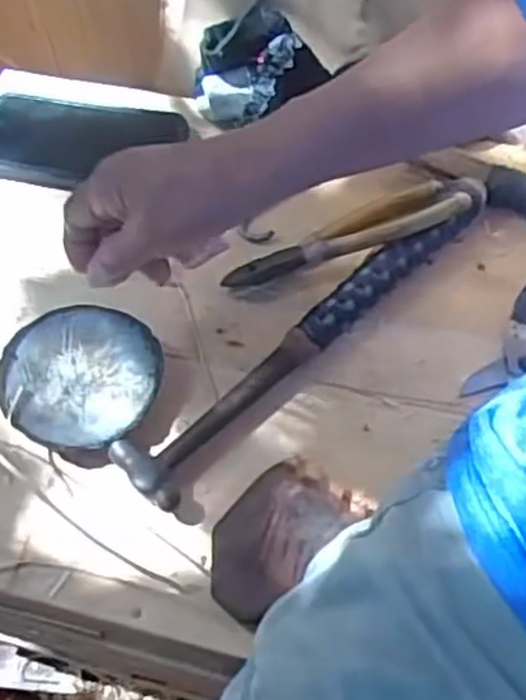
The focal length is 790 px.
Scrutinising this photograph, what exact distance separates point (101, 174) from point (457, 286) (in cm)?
25.5

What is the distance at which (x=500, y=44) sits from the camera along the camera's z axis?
342 millimetres

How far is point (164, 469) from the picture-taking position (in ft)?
1.520

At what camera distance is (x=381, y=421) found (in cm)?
49.3

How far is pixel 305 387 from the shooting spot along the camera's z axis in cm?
50.0

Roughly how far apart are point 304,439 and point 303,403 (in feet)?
0.077

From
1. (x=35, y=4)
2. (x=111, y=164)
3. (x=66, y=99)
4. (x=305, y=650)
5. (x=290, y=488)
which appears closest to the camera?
(x=305, y=650)

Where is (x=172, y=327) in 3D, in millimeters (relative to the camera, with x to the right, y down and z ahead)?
(-60, -15, 515)

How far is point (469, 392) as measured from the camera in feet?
1.627

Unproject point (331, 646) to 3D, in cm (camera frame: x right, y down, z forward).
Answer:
(2.9, 12.8, 35.7)

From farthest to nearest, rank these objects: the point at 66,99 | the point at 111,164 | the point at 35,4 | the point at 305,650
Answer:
the point at 35,4
the point at 66,99
the point at 111,164
the point at 305,650

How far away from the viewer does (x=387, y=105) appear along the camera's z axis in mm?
367

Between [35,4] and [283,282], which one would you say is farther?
[35,4]

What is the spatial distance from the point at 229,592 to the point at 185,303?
188 mm

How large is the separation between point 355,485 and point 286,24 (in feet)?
1.114

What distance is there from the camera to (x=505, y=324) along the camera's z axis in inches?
20.65

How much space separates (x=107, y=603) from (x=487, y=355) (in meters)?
0.275

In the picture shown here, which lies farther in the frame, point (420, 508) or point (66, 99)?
point (66, 99)

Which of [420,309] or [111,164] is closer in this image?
[111,164]

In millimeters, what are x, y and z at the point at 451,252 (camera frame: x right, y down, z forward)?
(128, -68, 545)

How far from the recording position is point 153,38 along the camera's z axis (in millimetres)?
823

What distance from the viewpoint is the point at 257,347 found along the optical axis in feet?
1.684

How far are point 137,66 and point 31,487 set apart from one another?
0.552 metres
